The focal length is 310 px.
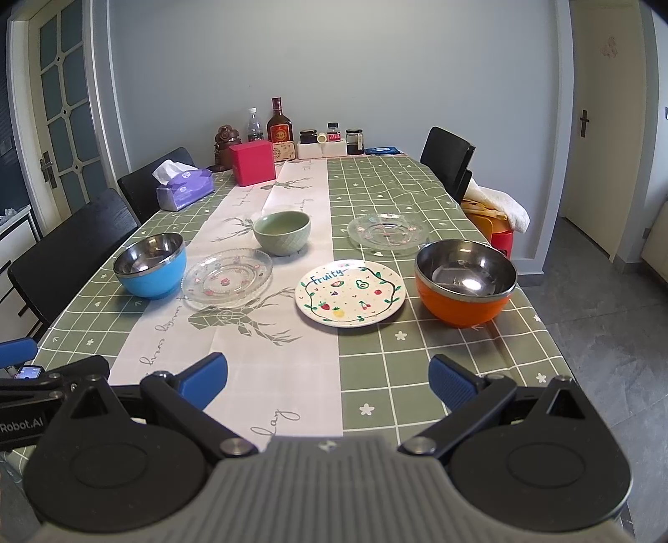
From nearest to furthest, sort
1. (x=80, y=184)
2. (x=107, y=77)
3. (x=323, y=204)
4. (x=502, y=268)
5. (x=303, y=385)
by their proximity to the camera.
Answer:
(x=303, y=385) → (x=502, y=268) → (x=323, y=204) → (x=107, y=77) → (x=80, y=184)

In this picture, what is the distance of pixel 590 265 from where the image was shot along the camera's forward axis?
5.508 feet

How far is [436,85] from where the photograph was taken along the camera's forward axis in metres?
1.05

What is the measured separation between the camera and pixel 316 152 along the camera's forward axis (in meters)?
1.13

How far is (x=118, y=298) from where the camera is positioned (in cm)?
46.0

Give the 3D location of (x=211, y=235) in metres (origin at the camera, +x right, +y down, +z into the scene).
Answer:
(-0.251, -0.098, 0.631)

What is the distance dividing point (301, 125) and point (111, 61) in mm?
1008

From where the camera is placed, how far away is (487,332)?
0.35m

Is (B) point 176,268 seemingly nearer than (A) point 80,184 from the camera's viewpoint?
Yes

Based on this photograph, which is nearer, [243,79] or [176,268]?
[176,268]

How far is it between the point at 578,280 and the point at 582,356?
708mm

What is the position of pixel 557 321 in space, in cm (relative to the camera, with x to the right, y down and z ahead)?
(119.7, 21.2, 130.6)

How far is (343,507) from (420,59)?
4.502 feet

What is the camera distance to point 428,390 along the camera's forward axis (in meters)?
0.29

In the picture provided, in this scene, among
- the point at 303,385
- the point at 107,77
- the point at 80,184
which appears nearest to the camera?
the point at 303,385

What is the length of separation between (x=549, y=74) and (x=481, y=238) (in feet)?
3.95

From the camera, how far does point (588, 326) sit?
1237 mm

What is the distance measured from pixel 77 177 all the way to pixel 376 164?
1739 mm

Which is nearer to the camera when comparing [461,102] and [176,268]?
[176,268]

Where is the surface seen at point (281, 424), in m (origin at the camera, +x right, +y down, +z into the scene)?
(-0.045, 0.135, 0.273)

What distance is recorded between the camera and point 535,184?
1.26 metres

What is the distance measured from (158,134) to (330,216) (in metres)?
1.05

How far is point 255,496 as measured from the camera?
0.04 m
